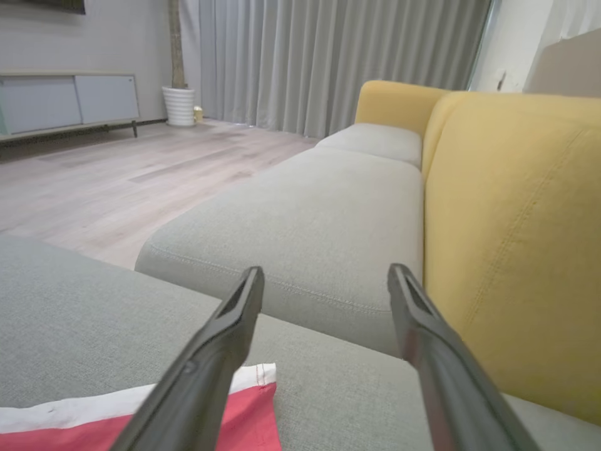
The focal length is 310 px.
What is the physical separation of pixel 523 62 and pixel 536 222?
157.8cm

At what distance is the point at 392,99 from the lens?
2.524 metres

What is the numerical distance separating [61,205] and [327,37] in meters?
2.954

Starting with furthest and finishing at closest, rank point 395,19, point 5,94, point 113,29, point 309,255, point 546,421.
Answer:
point 395,19
point 113,29
point 5,94
point 309,255
point 546,421

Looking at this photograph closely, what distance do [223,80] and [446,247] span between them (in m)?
3.936

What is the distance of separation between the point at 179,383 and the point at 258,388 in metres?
0.223

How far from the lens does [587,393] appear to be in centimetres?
34.8

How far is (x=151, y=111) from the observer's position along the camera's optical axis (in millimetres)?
3297

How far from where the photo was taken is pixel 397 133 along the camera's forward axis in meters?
2.184

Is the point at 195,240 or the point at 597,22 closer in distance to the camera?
the point at 195,240

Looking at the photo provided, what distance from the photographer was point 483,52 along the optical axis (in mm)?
2648

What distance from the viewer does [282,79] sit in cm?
364.1

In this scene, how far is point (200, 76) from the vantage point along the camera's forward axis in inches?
153.87

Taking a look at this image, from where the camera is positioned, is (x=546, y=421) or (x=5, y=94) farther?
(x=5, y=94)

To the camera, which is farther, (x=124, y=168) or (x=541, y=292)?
(x=124, y=168)

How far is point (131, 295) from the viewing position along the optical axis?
0.416 meters

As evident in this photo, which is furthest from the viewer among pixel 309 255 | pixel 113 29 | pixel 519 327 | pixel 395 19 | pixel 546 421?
pixel 395 19

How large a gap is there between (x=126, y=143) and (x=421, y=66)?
9.277 feet

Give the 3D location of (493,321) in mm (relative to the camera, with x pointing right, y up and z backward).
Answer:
(248, -123, -369)

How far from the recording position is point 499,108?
0.603m

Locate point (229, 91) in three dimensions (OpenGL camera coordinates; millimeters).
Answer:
(-844, 1597, -3889)

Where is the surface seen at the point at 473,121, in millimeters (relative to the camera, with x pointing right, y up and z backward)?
(405, 243, -710)

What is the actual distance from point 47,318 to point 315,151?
1140mm
